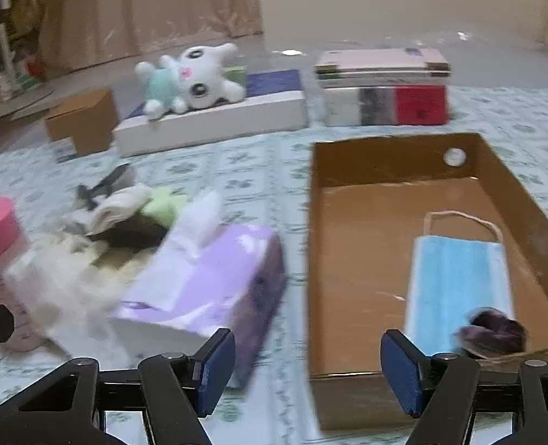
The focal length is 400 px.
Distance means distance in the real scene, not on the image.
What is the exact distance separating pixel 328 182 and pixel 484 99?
0.495 metres

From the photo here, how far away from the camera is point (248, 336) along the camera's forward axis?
292mm

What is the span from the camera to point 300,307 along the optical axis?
35.0 centimetres

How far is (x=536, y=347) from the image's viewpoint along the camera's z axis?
0.264 meters

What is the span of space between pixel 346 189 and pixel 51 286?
35.5cm

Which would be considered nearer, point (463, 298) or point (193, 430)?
point (193, 430)

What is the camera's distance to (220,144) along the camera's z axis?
2.289 ft

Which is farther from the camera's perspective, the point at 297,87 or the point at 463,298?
the point at 297,87

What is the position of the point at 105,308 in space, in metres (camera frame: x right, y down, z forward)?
(-0.150, 0.074, 0.335)

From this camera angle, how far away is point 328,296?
13.99 inches

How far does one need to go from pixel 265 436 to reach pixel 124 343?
0.421ft

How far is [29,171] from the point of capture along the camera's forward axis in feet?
2.527

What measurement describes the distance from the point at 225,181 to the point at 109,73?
5.240ft

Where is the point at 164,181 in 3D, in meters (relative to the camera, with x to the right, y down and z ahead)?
(-0.170, -0.064, 0.616)

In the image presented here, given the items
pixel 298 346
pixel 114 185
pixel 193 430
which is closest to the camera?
pixel 193 430

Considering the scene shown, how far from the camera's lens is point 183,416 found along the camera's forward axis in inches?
2.67

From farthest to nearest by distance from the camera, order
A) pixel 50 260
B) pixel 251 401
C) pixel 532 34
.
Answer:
pixel 532 34 → pixel 50 260 → pixel 251 401

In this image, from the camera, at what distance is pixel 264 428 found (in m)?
0.258

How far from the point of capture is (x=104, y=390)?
0.082 m

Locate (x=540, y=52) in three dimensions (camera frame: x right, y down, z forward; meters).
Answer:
(1.012, -0.679, 1.233)

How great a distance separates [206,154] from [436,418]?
0.643 metres

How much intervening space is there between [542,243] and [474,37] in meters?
1.429
